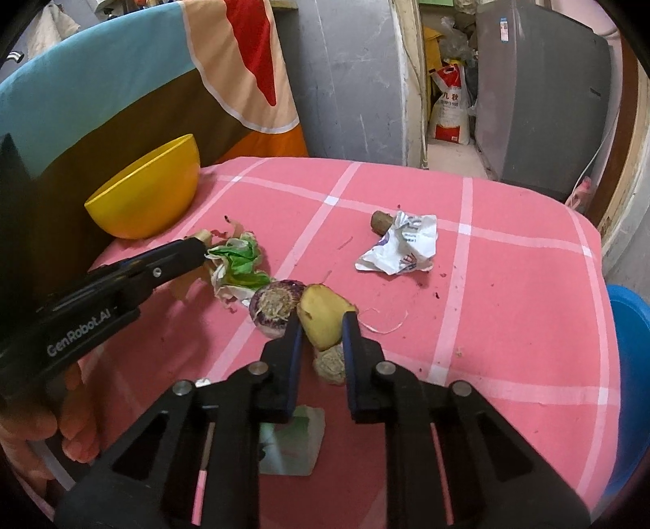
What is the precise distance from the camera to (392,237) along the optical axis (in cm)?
14.6

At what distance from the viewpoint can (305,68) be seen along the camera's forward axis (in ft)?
1.48

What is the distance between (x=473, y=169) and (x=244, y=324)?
1.25m

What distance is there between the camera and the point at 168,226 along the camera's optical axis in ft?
0.67

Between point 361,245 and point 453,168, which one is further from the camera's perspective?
point 453,168

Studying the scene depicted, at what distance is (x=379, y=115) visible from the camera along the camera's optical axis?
1.628 feet

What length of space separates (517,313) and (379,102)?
52.9 cm

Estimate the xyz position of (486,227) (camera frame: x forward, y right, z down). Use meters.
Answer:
(0.147, 0.117, -0.022)

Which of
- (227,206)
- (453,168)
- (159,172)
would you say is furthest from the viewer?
(453,168)

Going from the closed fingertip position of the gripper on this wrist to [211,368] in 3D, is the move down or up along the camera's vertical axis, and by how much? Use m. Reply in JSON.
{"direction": "down", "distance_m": 0.024}

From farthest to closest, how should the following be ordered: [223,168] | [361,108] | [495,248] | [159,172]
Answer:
1. [361,108]
2. [223,168]
3. [159,172]
4. [495,248]

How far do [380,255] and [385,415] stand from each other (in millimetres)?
94

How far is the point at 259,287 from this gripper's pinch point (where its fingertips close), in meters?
0.04

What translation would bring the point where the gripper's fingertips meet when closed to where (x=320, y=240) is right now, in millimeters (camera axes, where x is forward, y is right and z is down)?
(40, -1, -49)

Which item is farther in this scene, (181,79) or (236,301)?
(181,79)

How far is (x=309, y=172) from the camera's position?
223 millimetres

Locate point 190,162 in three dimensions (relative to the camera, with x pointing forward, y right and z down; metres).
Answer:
(0.194, -0.119, -0.088)

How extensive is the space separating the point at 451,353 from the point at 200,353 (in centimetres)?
13.5

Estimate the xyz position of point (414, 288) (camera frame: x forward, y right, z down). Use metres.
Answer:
(0.133, 0.053, 0.017)

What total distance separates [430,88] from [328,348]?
4.780ft

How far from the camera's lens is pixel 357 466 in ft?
0.25

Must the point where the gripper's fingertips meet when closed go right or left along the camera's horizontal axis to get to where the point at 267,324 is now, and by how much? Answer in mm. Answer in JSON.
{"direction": "left", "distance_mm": 28}

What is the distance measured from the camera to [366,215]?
0.18 meters

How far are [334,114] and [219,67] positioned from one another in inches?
13.21

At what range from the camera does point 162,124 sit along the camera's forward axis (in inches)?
9.25

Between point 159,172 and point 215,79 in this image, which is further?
point 215,79

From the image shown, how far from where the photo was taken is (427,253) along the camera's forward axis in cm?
11.3
